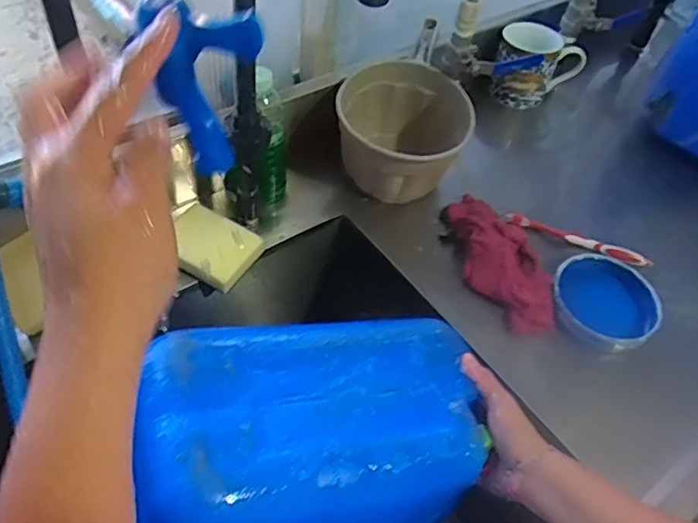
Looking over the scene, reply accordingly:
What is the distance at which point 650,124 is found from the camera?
916mm

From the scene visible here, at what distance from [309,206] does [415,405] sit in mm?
341

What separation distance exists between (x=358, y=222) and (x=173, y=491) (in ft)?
1.378

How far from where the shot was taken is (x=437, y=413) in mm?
523

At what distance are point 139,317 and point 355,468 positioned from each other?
26.8 centimetres

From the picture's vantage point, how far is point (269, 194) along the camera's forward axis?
76.3 centimetres

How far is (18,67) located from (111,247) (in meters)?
0.534

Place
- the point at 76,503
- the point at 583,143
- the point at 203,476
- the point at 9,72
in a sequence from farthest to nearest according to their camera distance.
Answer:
the point at 583,143 > the point at 9,72 > the point at 203,476 > the point at 76,503

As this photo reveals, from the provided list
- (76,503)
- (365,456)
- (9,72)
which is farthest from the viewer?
(9,72)

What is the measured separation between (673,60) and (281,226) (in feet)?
1.931

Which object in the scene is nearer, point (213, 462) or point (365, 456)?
point (213, 462)

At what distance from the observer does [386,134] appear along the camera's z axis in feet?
2.776

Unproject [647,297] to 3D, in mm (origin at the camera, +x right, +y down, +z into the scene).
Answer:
(356, 43, 711)

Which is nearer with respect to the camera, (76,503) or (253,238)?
(76,503)

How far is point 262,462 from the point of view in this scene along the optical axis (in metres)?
0.430

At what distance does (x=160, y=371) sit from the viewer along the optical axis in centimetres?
45.5

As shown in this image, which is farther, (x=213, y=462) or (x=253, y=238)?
(x=253, y=238)

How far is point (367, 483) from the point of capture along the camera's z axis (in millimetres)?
462

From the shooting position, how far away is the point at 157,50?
0.871ft

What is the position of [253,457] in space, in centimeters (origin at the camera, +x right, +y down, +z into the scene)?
(-6.9, 14.2, 43.0)

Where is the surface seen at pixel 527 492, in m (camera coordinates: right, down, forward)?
(0.155, 0.200, 0.515)

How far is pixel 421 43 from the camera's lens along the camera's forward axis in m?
0.806

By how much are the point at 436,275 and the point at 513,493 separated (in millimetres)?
266
